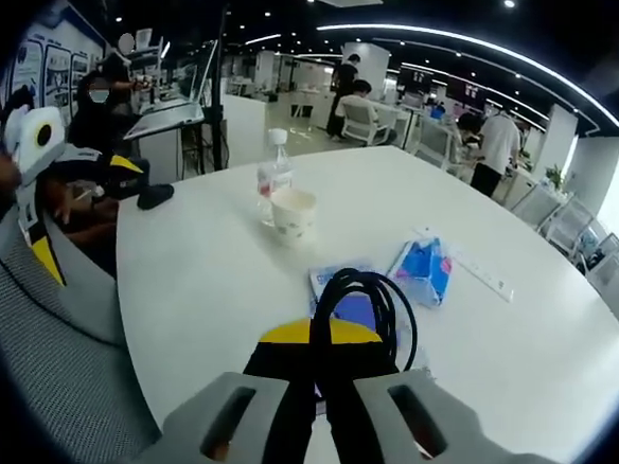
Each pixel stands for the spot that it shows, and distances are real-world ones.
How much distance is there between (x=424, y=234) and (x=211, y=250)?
17.35 inches

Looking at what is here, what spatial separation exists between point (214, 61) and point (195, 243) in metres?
0.660

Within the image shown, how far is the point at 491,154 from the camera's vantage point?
1.721m

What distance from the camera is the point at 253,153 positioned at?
2075 mm

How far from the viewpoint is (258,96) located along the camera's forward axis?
540.5 cm

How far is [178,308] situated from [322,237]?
27.6 cm

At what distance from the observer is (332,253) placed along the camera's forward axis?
0.384 meters

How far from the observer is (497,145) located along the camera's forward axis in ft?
5.336

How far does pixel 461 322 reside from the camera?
28.1cm

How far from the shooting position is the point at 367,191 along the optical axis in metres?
0.587

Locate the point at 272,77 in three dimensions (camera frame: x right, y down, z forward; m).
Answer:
(-1.111, -4.421, 5.283)

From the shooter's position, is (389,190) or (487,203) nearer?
(389,190)

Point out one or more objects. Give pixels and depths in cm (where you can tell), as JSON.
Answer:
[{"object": "grey mesh chair", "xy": [52, 333]}, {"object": "long white strip", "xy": [483, 271], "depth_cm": 37.8}, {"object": "blue pack", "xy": [426, 269], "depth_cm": 32.1}, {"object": "white table", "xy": [211, 290], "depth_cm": 29.2}]

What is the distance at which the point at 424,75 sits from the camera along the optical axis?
244.3 cm

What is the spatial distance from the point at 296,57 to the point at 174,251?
22.560 ft

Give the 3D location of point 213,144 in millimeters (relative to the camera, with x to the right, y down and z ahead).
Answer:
(-389, -346, 791)

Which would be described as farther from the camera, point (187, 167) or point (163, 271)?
point (187, 167)

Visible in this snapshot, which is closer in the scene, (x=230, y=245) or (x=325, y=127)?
(x=230, y=245)
